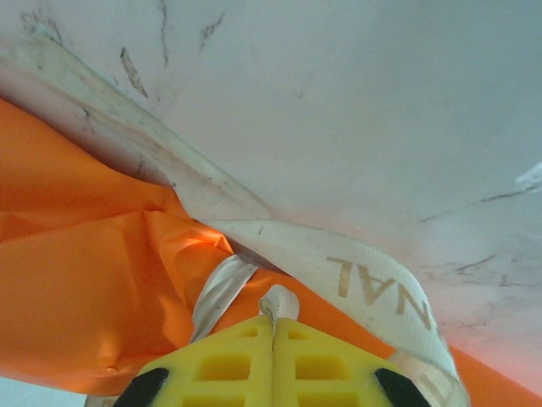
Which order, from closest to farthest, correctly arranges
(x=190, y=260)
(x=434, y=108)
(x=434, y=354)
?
(x=434, y=108) < (x=434, y=354) < (x=190, y=260)

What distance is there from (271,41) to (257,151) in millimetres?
32

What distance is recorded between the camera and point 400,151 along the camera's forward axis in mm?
71

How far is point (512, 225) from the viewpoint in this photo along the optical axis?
7.2 cm

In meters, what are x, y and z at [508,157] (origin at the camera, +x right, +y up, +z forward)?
(0.044, 0.009, 0.061)

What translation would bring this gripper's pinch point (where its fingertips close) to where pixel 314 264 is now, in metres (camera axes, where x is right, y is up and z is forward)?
(0.013, 0.019, 0.008)

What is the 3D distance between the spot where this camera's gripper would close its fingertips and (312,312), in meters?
0.022

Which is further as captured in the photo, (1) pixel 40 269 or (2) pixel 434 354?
(1) pixel 40 269

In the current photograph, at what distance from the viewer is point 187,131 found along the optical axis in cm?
10.1

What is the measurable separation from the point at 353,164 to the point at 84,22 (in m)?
0.079

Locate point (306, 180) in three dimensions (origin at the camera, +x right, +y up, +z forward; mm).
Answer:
(10, 7, 93)

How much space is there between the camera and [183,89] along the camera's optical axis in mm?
88

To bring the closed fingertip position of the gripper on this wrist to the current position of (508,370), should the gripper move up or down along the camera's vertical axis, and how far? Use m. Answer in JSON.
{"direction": "down", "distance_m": 0.023}

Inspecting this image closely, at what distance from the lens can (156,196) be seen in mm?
130

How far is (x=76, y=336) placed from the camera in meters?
0.109

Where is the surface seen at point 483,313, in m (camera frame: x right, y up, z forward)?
(0.065, -0.033, 0.101)

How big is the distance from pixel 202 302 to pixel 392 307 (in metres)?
0.064

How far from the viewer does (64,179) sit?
122 millimetres

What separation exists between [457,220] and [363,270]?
2.8 centimetres

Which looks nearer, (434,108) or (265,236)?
(434,108)

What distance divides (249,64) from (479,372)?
0.113m

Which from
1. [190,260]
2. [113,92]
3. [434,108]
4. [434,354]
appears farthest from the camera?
[190,260]

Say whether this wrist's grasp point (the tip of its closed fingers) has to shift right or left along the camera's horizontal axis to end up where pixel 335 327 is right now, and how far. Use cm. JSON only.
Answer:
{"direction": "right", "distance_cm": 2.0}

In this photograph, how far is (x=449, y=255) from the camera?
3.49 inches

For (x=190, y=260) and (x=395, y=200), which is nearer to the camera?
(x=395, y=200)

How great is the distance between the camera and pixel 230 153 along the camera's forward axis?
0.100 meters

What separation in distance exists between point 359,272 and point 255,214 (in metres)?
0.041
